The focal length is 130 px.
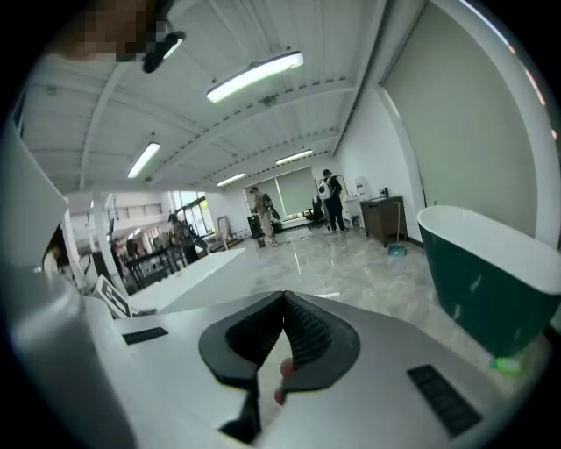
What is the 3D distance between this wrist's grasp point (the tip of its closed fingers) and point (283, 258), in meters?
2.671

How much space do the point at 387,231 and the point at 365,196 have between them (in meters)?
1.504

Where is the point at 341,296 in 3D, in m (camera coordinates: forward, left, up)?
(1.175, -0.580, -0.720)

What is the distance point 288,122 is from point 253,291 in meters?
3.493

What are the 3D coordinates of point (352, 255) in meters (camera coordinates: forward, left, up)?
(1.963, -1.112, -0.490)

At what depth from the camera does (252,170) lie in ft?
14.934

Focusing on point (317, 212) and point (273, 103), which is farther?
point (317, 212)

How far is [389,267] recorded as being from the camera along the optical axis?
4.353 ft

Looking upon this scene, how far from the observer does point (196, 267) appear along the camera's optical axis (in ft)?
4.813

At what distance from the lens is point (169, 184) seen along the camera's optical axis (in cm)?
350.0

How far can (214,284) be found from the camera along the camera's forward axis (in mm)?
1153

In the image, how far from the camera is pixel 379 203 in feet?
5.836

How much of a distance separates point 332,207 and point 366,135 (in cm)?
189.1

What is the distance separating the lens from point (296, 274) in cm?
188.6

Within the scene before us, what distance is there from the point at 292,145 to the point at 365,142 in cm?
211.8

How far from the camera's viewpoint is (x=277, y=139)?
333.5 cm

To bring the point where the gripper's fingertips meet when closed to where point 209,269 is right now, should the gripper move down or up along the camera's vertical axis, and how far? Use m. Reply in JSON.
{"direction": "down", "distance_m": 0.428}

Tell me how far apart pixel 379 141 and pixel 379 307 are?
260.2 centimetres

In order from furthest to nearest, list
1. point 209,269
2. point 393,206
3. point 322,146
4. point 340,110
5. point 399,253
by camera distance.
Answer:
point 322,146 → point 340,110 → point 393,206 → point 399,253 → point 209,269

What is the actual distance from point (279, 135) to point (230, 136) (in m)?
1.297

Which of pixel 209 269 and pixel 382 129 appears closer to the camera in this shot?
pixel 209 269

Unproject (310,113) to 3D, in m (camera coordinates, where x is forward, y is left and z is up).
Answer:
(2.434, -0.610, 2.522)

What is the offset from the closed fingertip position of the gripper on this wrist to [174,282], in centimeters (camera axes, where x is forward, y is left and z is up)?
(96.3, 111.1, -53.9)

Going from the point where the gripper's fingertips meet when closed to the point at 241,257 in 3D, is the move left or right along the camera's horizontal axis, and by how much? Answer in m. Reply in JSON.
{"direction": "left", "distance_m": 0.558}

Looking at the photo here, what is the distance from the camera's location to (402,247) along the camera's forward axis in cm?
151.7

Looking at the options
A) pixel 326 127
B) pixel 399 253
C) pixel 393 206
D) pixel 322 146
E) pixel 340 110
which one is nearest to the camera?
pixel 399 253
